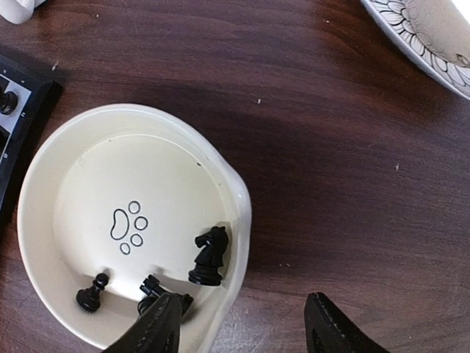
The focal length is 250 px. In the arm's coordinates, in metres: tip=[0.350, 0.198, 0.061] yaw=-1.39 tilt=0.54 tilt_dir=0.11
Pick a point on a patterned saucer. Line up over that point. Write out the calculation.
Patterned saucer: at (389, 14)
Where the gripper would land: (239, 276)
Offset right in the picture ≈ 0.129 m
Offset up in the picture ≈ 0.193 m
Picture right, in the arm's axes = (cos(yaw), sin(yaw)) = (cos(-1.39), sin(-1.39)) = (0.180, -0.984)
Picture up, in the arm's axes = (-sin(yaw), cos(yaw)) = (0.984, 0.180)
Move = offset right · picture right + offset up · picture up = 0.129 · (0.180, -0.984) + 0.193 · (0.984, 0.180) = (0.213, -0.092) m
Goal = tip + move = (0.350, 0.198) + (0.213, -0.092) = (0.563, 0.106) m
Length of the move = √(0.213² + (-0.092)²) = 0.232 m
Already lined up (within 0.02 m)? 0.232 ≥ 0.02, so no
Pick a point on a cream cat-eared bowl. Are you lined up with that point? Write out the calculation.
Cream cat-eared bowl: at (123, 187)
Where the gripper would land: (239, 276)
Offset right in the picture ≈ -0.065 m
Offset up in the picture ≈ 0.052 m
Picture right, in the arm's axes = (cos(yaw), sin(yaw)) = (cos(-1.39), sin(-1.39)) = (0.180, -0.984)
Picture up, in the arm's axes = (-sin(yaw), cos(yaw)) = (0.984, 0.180)
Move = offset right · picture right + offset up · picture up = -0.065 · (0.180, -0.984) + 0.052 · (0.984, 0.180) = (0.039, 0.073) m
Goal = tip + move = (0.350, 0.198) + (0.039, 0.073) = (0.389, 0.271) m
Length of the move = √(0.039² + 0.073²) = 0.083 m
Lined up (within 0.02 m)? 0.083 ≥ 0.02, so no
